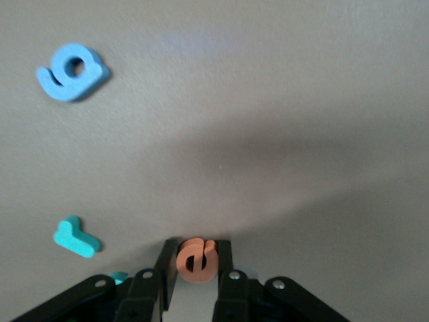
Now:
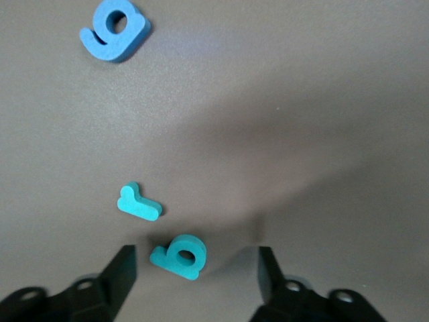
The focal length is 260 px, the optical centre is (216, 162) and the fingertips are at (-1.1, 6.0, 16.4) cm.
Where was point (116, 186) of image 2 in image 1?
[56, 220]
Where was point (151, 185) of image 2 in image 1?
[93, 220]
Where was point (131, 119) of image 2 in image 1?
[79, 156]
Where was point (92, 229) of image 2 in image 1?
[24, 259]
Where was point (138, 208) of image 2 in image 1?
[74, 243]
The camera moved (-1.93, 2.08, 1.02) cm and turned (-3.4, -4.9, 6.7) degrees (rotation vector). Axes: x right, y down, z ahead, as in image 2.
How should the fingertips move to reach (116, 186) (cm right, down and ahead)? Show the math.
In image 1: (56, 220)
Lens distortion: small
Corrected for the turn = (56, 220) rotated by (3.4, 4.9, -6.7) degrees = (93, 218)
Disparity in y = 218 - 186 = 32 px
Pixels from centre = 218 - 162 = 56 px
Depth = (focal length · move down - pixels from centre · move ahead) / disparity = (260 · 2.08 - 56 · 1.02) / 32 = (540.8 - 57.12) / 32 = 483.68 / 32 = 15.1 cm
Right of the camera = (x - centre x) · depth / focal length = (116 - 216) · 15.1 / 260 = -5.8 cm
Down from the camera = (y - centre y) · depth / focal length = (186 - 162) · 15.1 / 260 = 1.4 cm
From the fingertips = (right, down, depth) - fingertips = (-5.8, 1.4, 15.1) - (-1.1, 6.0, 16.4) = (-4.7, -4.6, -1.3) cm
If I closed now, would that point be between the fingertips? no
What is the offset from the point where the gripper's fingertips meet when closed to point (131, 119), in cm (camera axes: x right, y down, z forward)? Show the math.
In image 1: (79, 156)
Lens distortion: small
Corrected for the turn = (79, 156) rotated by (3.4, 4.9, -6.7) degrees = (105, 155)
Disparity in y = 155 - 119 = 36 px
Pixels from centre = 155 - 162 = -7 px
Depth = (focal length · move down - pixels from centre · move ahead) / disparity = (260 · 2.08 - (-7) · 1.02) / 36 = (540.8 - (-7.14)) / 36 = 547.94 / 36 = 15.2 cm
Right of the camera = (x - centre x) · depth / focal length = (131 - 216) · 15.2 / 260 = -5.0 cm
Down from the camera = (y - centre y) · depth / focal length = (119 - 162) · 15.2 / 260 = -2.5 cm
From the fingertips = (right, down, depth) - fingertips = (-5.0, -2.5, 15.2) - (-1.1, 6.0, 16.4) = (-3.9, -8.5, -1.2) cm
If I closed now, would that point be between the fingertips? no
